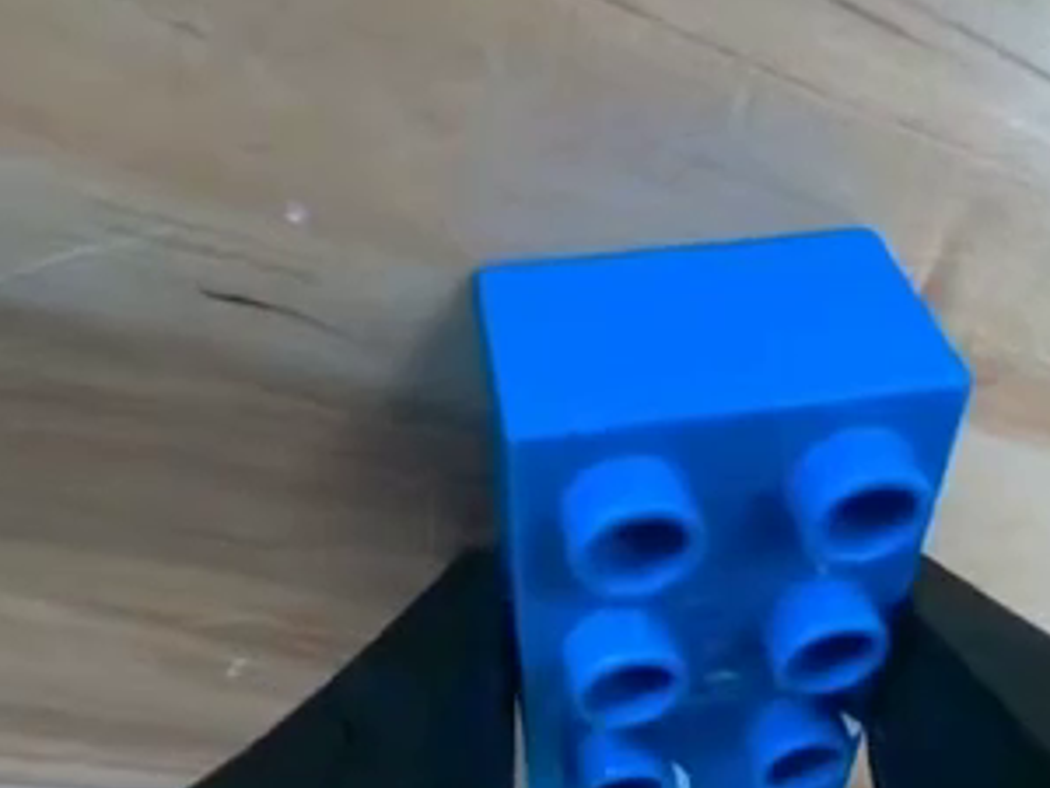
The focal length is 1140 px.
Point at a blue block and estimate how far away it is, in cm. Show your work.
Position in the image: (733, 379)
Edge pixels: (513, 589), (920, 548)
Size in pixels = √((920 − 513)² + (589 − 548)²) = 409 px
True size ≈ 2.8 cm
Distance = focal length × true size ÷ size in pixels = 1140 × 2.8 ÷ 409 = 7.8 cm
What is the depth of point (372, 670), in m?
0.079
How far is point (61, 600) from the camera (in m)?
0.097
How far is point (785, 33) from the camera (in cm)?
7.4
